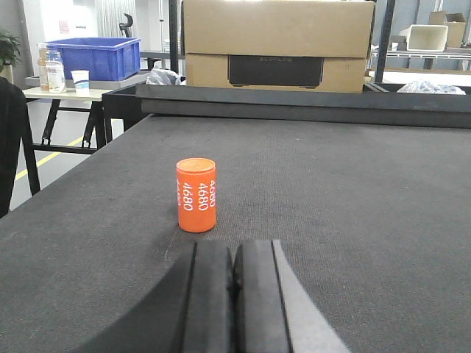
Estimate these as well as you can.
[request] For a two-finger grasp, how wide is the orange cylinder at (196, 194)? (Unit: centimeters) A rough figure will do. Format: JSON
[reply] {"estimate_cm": 4}
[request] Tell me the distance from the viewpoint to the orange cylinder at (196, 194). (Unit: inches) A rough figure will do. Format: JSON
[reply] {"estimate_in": 16}
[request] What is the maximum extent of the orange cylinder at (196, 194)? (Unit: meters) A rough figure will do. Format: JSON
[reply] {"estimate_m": 0.09}
